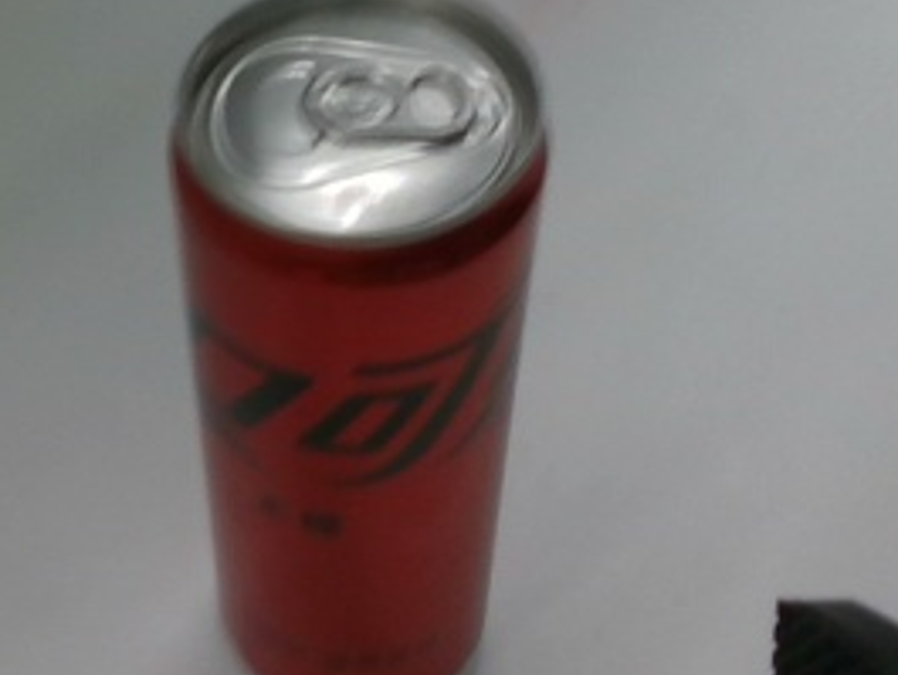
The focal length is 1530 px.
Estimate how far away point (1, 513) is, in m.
0.33
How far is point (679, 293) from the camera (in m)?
0.34
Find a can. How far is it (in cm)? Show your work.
Pixel: (360, 123)
Edge pixels: (194, 345), (516, 345)
Size in pixels = 516 - 194 = 322 px
Actual size ≈ 4.8 cm
Distance from the camera = focal length · actual size / size in pixels = 1530 · 4.8 / 322 = 22.8 cm
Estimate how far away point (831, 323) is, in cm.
33.3
